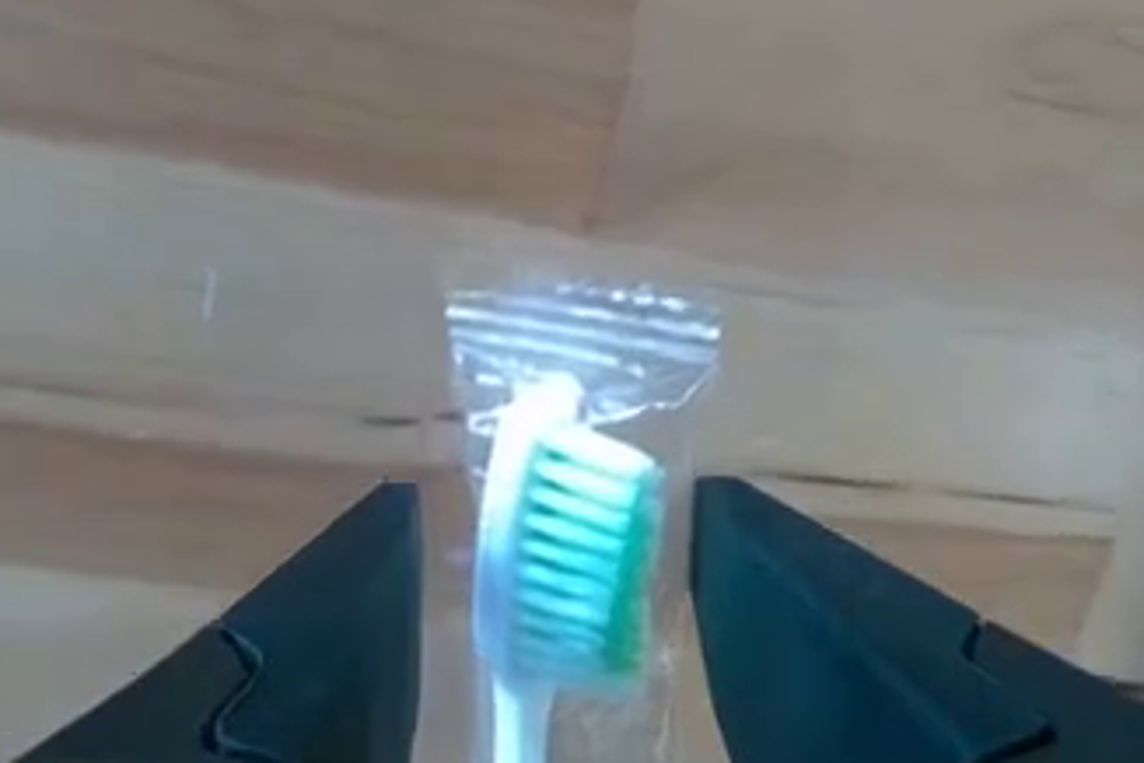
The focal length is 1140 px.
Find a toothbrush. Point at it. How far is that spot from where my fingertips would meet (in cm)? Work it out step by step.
Where the fingertips would meet: at (577, 520), depth ≈ 10.9 cm
Toothbrush: at (572, 484), depth ≈ 11.8 cm
Ahead = object depth - fingertip depth = 11.8 - 10.9 = 0.9 cm
Right of the fingertips ≈ 0.0 cm
Down from the fingertips ≈ -0.2 cm
Total distance = √(ahead² + right² + down²) = √(0.9² + 0.0² + (-0.2)²) = 0.9 cm
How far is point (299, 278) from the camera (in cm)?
11.6
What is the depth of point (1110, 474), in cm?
14.0
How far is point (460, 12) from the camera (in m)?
0.111
